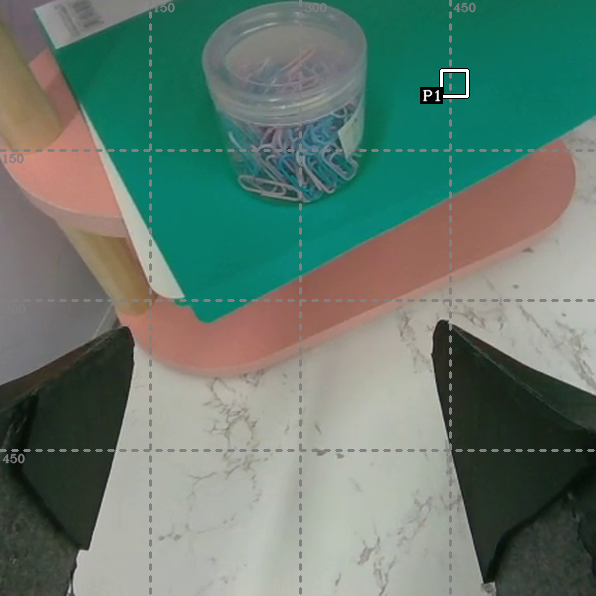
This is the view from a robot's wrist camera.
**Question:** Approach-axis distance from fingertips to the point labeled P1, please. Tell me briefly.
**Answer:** The gripper's remaining advance to be level with the point labeled P1 is 141mm.

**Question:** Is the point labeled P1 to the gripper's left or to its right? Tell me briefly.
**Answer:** For alignment with the point labeled P1, the direction of travel is right.

